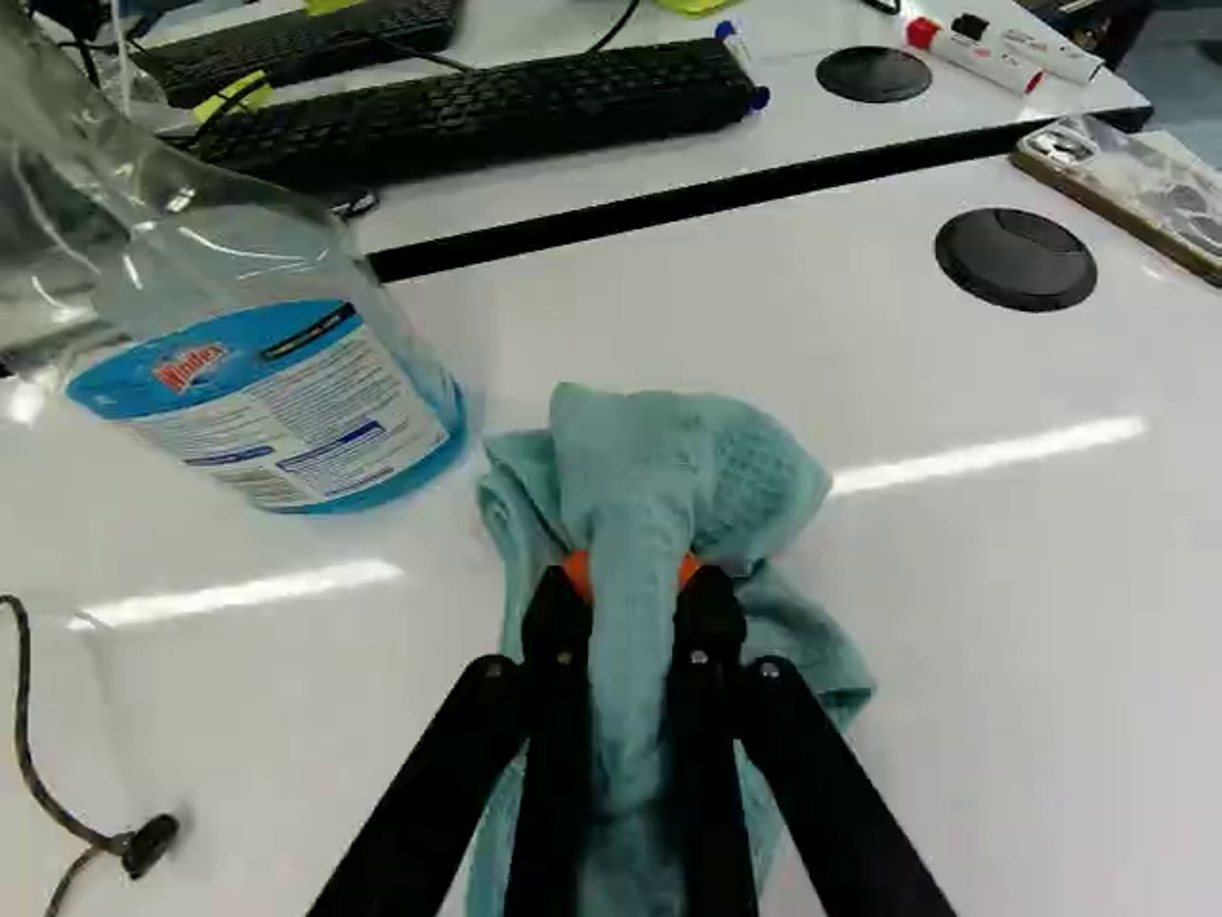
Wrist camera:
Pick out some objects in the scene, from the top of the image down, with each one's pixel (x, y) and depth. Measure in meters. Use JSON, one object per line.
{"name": "blue marker", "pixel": [724, 31], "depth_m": 0.389}
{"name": "black keyboard", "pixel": [294, 46], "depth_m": 0.446}
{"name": "red marker", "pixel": [995, 63], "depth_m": 0.341}
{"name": "black round desk grommet", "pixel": [865, 73], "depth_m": 0.364}
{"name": "black keyboard", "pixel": [377, 136], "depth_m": 0.328}
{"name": "black round desk grommet", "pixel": [1018, 260], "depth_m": 0.269}
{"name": "clear Windex bottle", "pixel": [228, 321], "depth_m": 0.137}
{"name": "black cable", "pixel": [136, 851], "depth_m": 0.160}

